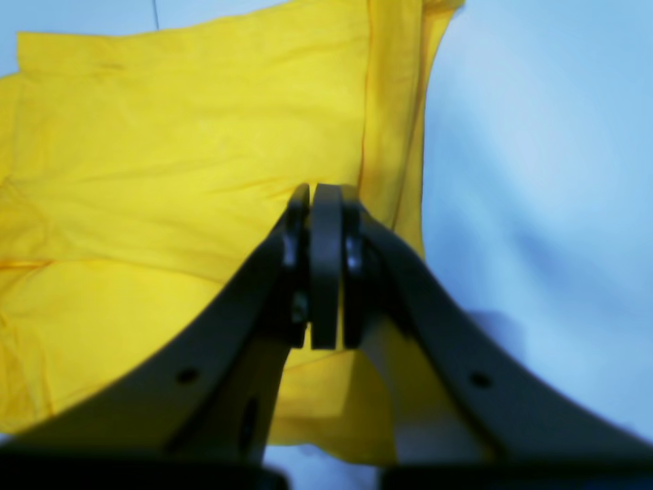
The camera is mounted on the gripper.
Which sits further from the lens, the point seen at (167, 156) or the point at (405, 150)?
the point seen at (167, 156)

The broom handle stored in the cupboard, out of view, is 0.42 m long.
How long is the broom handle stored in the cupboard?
The broom handle is 0.42 m long.

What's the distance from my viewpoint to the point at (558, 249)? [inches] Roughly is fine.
approximately 7 inches

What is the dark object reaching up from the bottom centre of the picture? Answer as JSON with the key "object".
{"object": "gripper"}

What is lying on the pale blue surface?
A piece of yellow cloth is lying on the pale blue surface.

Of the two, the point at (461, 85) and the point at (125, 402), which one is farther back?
the point at (461, 85)

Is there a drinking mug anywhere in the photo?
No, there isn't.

